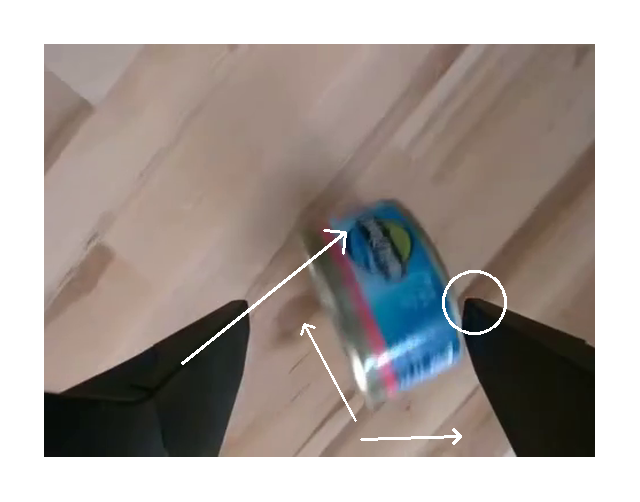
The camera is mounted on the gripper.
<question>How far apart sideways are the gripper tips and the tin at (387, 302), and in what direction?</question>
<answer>Probably 1.3 centimetres right.</answer>
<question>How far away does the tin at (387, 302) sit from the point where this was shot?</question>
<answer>The tin at (387, 302) sits about 14.5 centimetres away.</answer>
